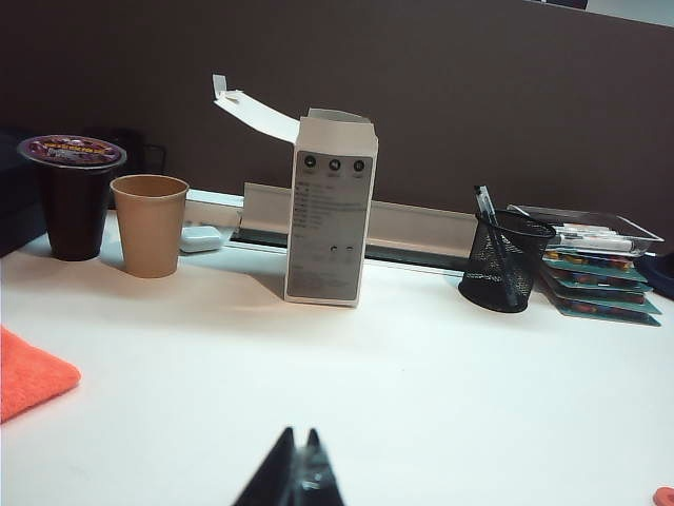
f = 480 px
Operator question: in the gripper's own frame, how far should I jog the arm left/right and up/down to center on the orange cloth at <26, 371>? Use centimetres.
22.0 centimetres to the left and 15.9 centimetres down

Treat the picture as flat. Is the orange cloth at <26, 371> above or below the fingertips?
above

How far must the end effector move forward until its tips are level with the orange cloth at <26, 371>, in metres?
0.191 metres

